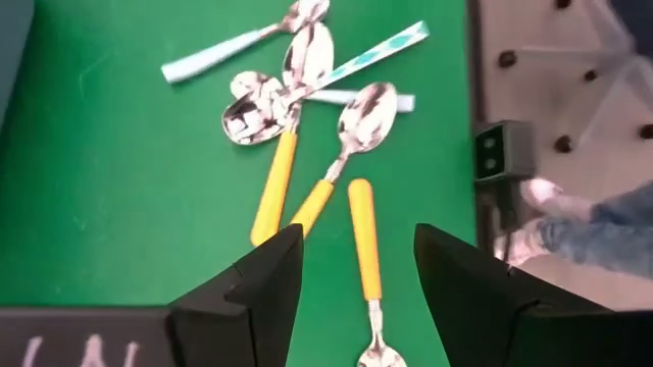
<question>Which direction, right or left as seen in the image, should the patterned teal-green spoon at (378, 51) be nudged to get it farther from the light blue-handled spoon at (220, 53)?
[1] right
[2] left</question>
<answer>1</answer>
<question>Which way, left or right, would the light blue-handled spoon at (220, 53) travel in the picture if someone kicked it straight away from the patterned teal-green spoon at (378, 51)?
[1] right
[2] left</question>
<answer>2</answer>
